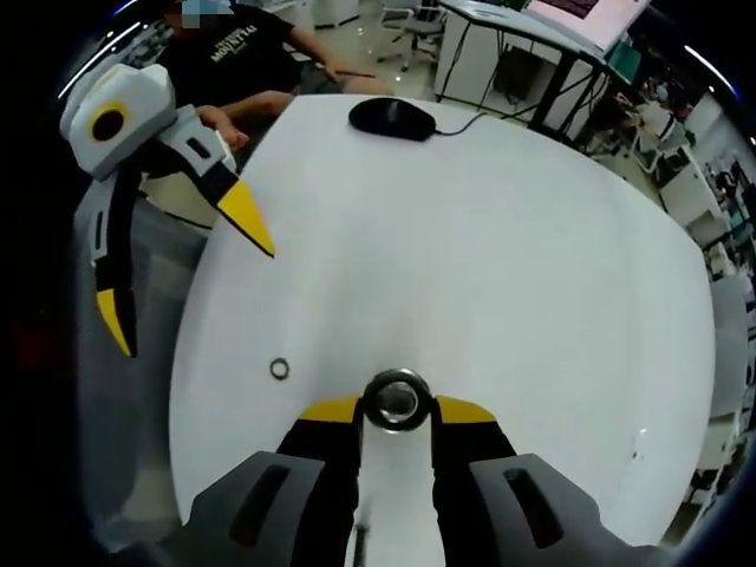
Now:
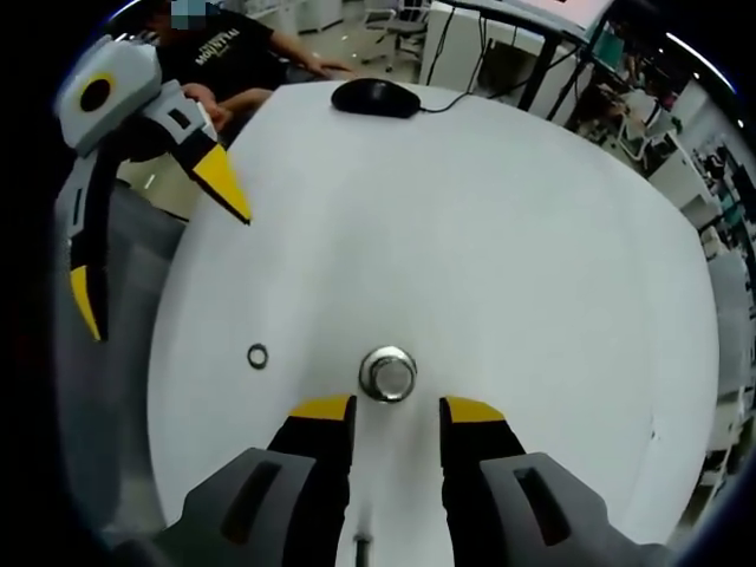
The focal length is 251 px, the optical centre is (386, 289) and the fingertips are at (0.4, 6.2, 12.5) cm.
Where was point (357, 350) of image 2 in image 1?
[365, 364]
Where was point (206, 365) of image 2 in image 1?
[229, 374]
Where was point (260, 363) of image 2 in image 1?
[282, 375]
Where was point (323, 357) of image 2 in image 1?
[335, 370]
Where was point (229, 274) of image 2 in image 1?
[251, 291]
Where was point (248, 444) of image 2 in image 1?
[257, 448]
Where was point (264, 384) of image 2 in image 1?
[282, 392]
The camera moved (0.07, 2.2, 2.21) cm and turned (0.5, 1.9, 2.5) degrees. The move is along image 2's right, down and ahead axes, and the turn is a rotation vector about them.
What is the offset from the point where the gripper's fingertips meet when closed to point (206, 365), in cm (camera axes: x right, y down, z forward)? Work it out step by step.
Match in image 1: (229, 374)
Lens distortion: too large to triangulate
Estimated depth ≈ 16.0 cm
Right of the camera ≈ -14.8 cm
Down from the camera ≈ 6.2 cm
From the fingertips = (right, down, depth) - fingertips = (-14.8, 6.2, 16.0) - (0.4, 6.2, 12.5) = (-15.2, 0.0, 3.5) cm
Is that point where the fingertips would close? no
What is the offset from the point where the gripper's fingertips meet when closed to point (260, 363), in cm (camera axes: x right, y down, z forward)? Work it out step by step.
Match in image 1: (282, 375)
Lens distortion: large, but it mostly cancels out here
With the camera's turn undone = (282, 375) rotated by (-0.5, -1.9, -2.5) degrees = (276, 383)
Disparity in y = 383 - 363 = 20 px
Pixels from centre = 383 - 289 = 94 px
Depth = (focal length · move down - pixels from centre · move ahead) / disparity = (251 · 2.2 - 94 · 2.21) / 20 = (552.2 - 207.74) / 20 = 344.46 / 20 = 17.2 cm
Right of the camera ≈ -9.7 cm
Down from the camera ≈ 5.8 cm
From the fingertips = (right, down, depth) - fingertips = (-9.7, 5.8, 17.2) - (0.4, 6.2, 12.5) = (-10.1, -0.4, 4.7) cm
Is that point where the fingertips would close? no
